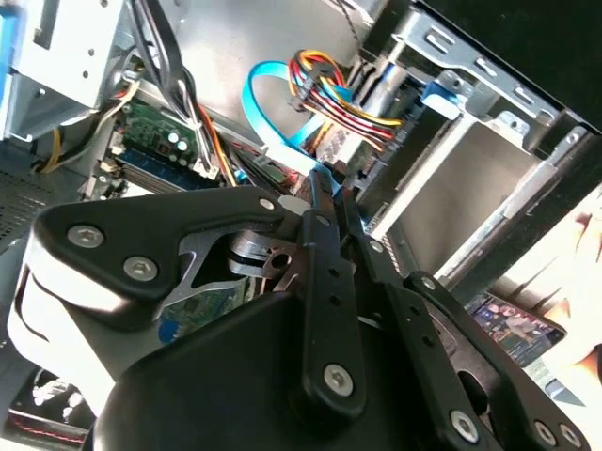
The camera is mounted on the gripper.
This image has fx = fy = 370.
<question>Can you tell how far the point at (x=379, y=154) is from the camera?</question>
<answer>0.184 metres.</answer>
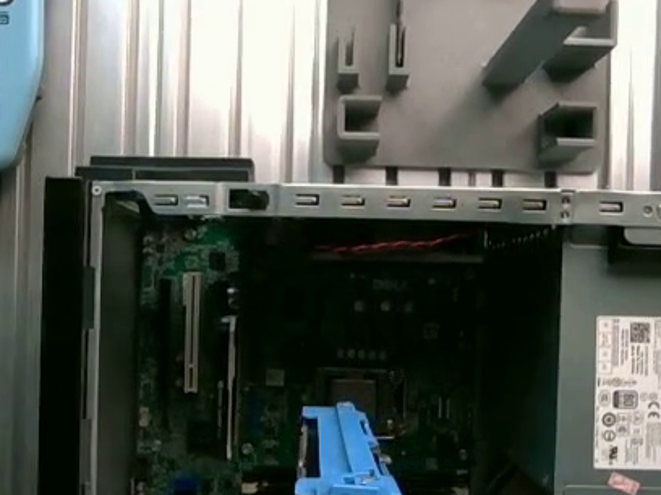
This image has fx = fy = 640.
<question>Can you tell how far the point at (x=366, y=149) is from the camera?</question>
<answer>0.468 metres.</answer>
